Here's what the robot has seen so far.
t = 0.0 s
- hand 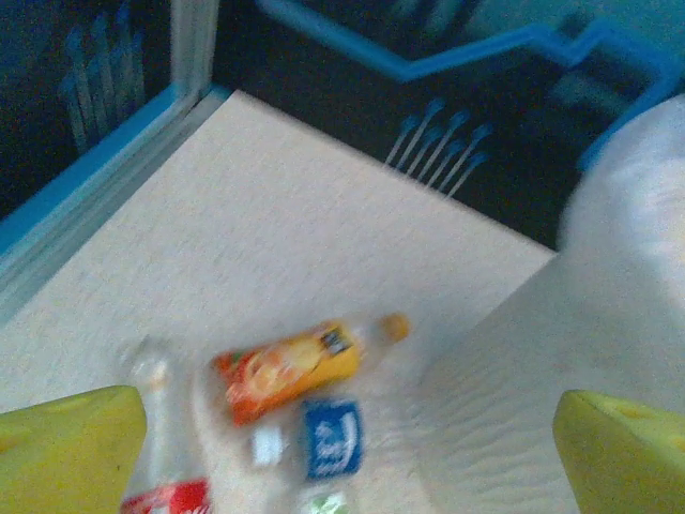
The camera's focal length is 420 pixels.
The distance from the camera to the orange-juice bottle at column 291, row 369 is 0.359m.
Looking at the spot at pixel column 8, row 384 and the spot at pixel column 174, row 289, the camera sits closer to the spot at pixel column 8, row 384.
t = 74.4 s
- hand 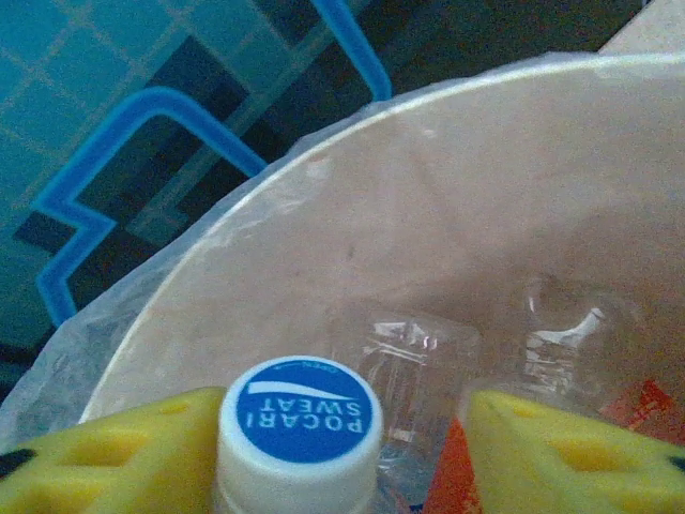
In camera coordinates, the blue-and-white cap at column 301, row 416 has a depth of 0.071m.
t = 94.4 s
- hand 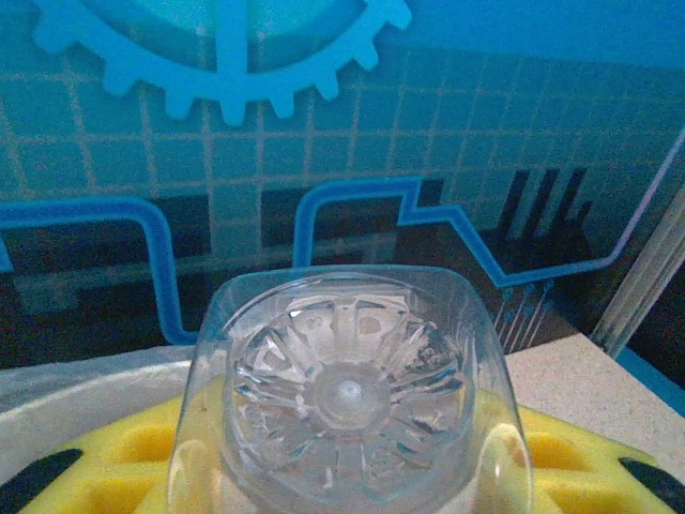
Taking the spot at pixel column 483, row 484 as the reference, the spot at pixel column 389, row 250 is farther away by 0.356m.
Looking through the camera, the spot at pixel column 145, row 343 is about 0.357m away.
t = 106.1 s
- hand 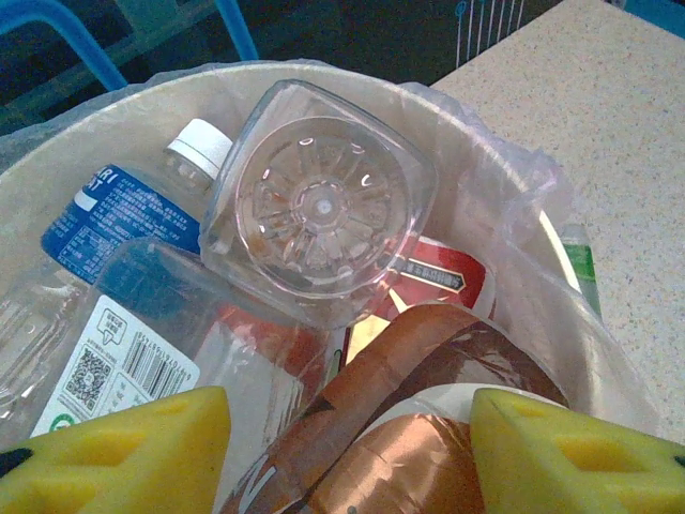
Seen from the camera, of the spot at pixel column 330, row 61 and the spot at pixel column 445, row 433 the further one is the spot at pixel column 330, row 61.
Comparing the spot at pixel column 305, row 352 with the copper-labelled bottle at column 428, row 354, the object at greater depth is the spot at pixel column 305, row 352.
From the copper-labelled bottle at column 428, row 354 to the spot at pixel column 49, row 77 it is 0.367m.
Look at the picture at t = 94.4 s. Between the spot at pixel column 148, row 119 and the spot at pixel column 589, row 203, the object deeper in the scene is the spot at pixel column 589, row 203.
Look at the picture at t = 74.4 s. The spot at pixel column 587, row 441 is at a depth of 0.069m.
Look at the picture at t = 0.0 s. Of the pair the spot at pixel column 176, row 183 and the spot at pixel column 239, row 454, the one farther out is the spot at pixel column 176, row 183.
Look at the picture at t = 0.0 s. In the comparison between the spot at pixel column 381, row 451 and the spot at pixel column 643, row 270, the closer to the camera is the spot at pixel column 643, row 270.
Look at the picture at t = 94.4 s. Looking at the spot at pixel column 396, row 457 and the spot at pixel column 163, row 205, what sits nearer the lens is the spot at pixel column 396, row 457.
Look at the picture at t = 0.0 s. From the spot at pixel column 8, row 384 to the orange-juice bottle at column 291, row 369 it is 0.229m.
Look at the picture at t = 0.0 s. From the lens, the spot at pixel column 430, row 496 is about 0.394m away.
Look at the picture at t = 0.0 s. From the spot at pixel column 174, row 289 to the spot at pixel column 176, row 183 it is 0.145m.
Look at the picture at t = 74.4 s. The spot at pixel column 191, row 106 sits 0.271m from the camera.
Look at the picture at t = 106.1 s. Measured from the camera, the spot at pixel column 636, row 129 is 0.484m away.
